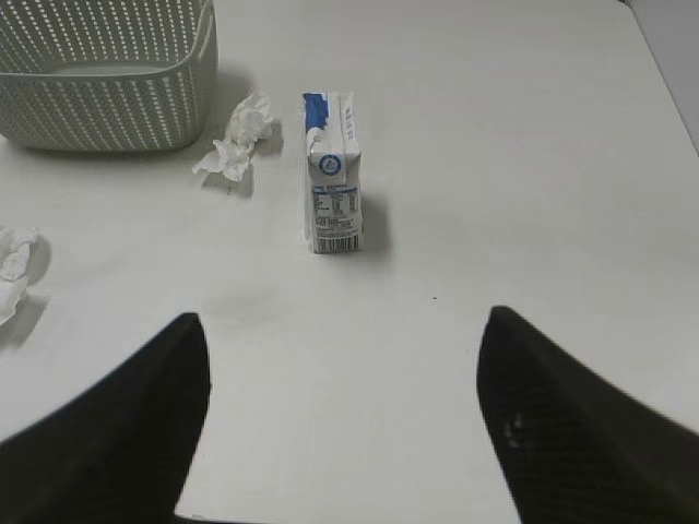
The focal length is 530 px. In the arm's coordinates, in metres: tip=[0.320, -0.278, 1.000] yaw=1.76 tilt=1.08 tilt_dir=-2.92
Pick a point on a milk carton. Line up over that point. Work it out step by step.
Milk carton: at (331, 146)
Going straight down, the gripper lands at: (364, 521)
Error right in the picture ≈ -0.010 m
Error up in the picture ≈ 0.176 m
Picture right, in the arm's axes = (cos(yaw), sin(yaw)) = (cos(1.76), sin(1.76)) = (-0.188, 0.982)
Picture up, in the arm's axes = (-sin(yaw), cos(yaw)) = (-0.982, -0.188)
Move = error right × picture right + error up × picture up = -0.010 × (-0.188, 0.982) + 0.176 × (-0.982, -0.188) = (-0.171, -0.043) m
Goal = tip + move = (0.320, -0.278) + (-0.171, -0.043) = (0.149, -0.321) m
Length of the move = √((-0.171)² + (-0.043)²) = 0.176 m
Lined up before the move (within 0.02 m)? 0.176 ≥ 0.02, so no
